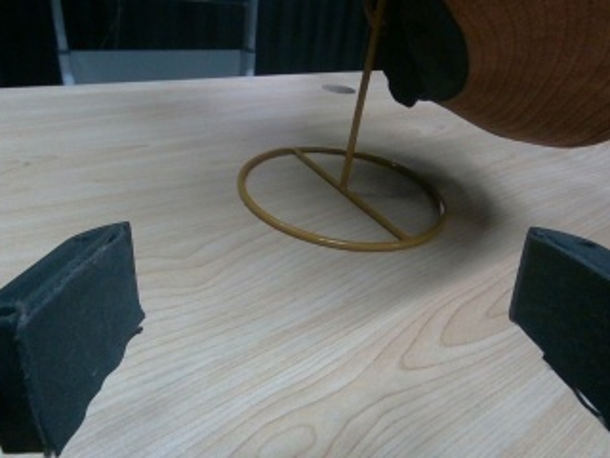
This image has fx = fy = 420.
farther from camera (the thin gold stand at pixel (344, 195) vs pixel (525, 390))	the thin gold stand at pixel (344, 195)
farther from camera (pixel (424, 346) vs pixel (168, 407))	pixel (424, 346)
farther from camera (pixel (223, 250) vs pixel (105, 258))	pixel (223, 250)
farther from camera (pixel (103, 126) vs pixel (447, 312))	pixel (103, 126)
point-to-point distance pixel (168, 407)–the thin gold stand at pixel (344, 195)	8.2in
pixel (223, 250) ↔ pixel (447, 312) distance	5.0in
